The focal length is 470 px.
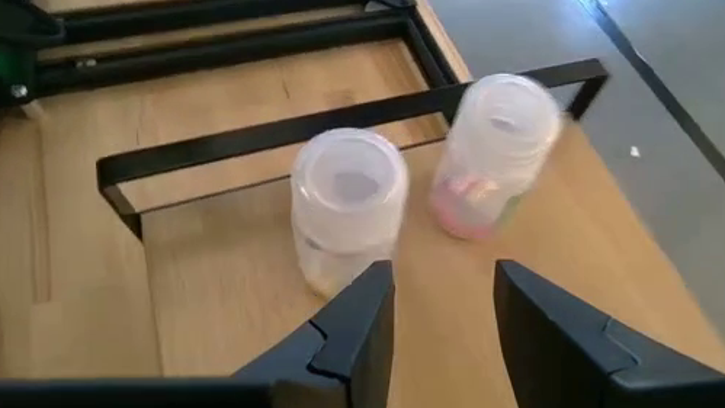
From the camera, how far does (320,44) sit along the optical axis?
43.4 cm

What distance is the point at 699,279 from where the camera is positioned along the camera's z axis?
1.284m

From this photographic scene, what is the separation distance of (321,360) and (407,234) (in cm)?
12.7

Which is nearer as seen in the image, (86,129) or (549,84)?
(549,84)

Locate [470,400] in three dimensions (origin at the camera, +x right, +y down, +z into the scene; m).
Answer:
(0.037, 0.067, 0.158)

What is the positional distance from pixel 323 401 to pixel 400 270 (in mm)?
133

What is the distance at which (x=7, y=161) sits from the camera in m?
0.359

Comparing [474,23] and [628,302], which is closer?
[628,302]

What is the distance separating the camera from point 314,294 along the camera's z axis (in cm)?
17.3

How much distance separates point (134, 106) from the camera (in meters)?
0.391

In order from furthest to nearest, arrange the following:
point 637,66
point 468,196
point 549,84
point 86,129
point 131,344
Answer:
point 637,66 → point 86,129 → point 131,344 → point 549,84 → point 468,196

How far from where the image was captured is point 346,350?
65 mm

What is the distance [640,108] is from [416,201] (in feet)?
5.769

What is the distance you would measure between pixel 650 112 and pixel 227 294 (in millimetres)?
1832

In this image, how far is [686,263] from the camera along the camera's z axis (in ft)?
4.286

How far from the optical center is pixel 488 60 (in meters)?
1.683

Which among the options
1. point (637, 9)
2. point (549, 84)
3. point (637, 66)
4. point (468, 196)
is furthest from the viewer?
point (637, 9)

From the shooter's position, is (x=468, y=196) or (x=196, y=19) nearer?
(x=468, y=196)

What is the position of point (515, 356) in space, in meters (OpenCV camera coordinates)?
(0.030, 0.030, 0.089)

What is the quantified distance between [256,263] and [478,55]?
1.681m

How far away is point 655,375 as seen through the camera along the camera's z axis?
2.13 inches

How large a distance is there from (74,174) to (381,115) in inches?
10.94

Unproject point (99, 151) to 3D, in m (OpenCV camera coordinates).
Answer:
(-0.195, -0.039, 0.368)
